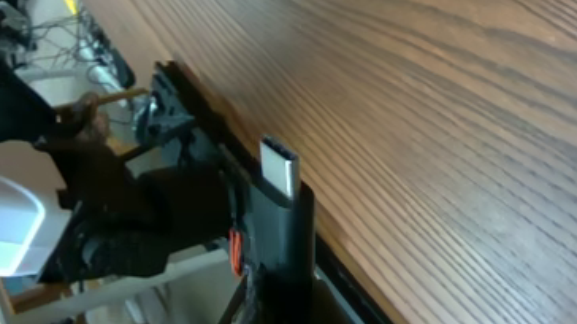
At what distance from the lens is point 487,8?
25.0 cm

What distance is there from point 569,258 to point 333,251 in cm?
16.0

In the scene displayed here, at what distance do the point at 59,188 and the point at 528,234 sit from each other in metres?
0.26

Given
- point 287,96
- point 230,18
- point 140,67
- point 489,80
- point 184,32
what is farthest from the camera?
point 140,67

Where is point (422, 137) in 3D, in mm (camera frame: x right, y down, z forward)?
(77, -15, 294)

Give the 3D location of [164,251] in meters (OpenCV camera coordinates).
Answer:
(-0.084, 0.060, 0.359)

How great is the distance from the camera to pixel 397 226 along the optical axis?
1.051ft

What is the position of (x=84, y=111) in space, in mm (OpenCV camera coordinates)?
(-864, -215, 2191)

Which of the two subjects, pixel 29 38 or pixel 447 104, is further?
pixel 29 38

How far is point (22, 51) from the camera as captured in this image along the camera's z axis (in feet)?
11.03

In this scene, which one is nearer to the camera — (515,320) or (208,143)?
(515,320)

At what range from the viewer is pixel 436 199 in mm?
294

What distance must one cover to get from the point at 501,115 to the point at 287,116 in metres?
0.17

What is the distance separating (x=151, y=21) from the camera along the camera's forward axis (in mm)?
520

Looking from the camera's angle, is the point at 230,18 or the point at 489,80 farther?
the point at 230,18

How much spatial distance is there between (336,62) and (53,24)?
327.9 centimetres

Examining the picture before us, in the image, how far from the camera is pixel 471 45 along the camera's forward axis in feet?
0.85

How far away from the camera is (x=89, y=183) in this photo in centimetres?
31.8

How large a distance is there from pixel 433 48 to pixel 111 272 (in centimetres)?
24.1

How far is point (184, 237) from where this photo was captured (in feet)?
1.21

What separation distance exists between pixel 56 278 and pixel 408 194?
0.22m

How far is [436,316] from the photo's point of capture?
309 millimetres

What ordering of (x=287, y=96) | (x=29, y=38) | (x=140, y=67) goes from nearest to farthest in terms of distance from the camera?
(x=287, y=96) → (x=140, y=67) → (x=29, y=38)
